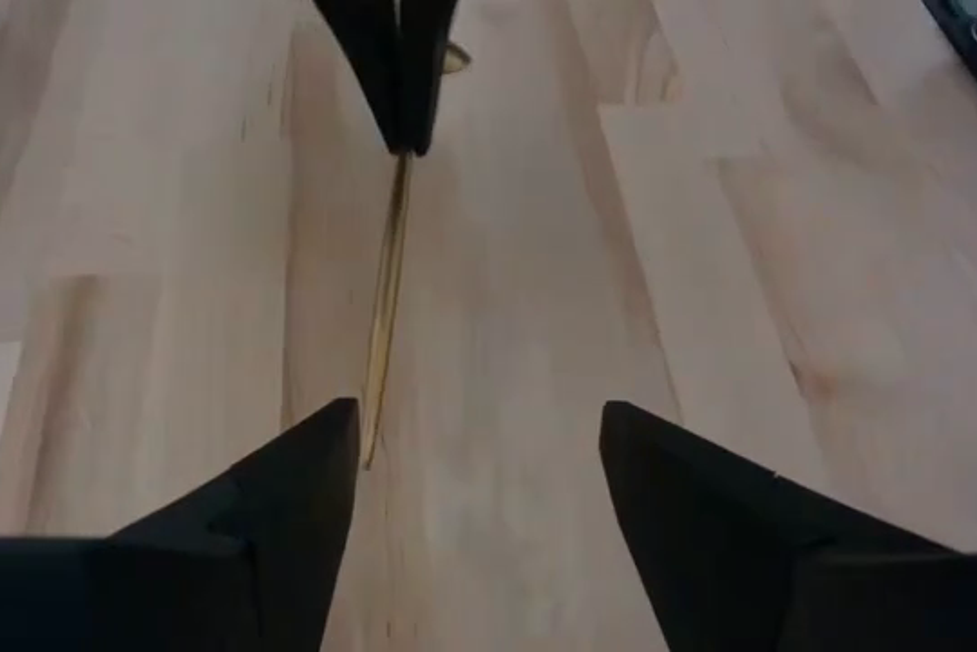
The gold utensil at x=384, y=310 — how far ahead of the fingertips along the approach axis?
1: 11.2 cm 2: 47.3 cm 3: 23.0 cm 4: 5.5 cm
-> 1
Give the horizontal offset in the image from the fingertips to the gold utensil at x=384, y=310.
1: left: 3.0 cm 2: right: 3.0 cm
-> 1
